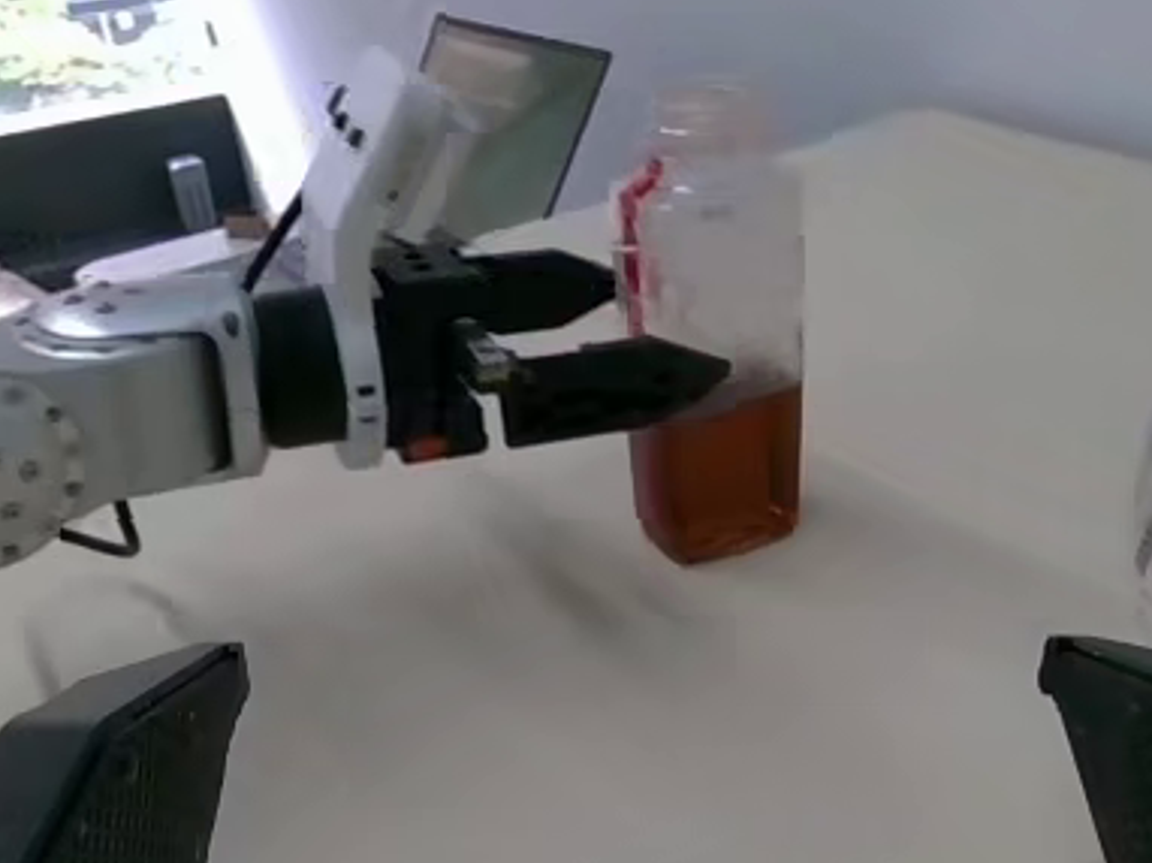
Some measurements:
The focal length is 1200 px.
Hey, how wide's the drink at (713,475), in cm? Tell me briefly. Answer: Measured across, the drink at (713,475) comes to 6 centimetres.
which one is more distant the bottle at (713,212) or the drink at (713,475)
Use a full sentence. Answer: In this photo, of the bottle at (713,212) and the drink at (713,475), the more distant one is the drink.
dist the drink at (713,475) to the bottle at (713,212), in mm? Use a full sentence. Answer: The bottle at (713,212) lies at a distance from the drink at (713,475) of about 89 millimetres.
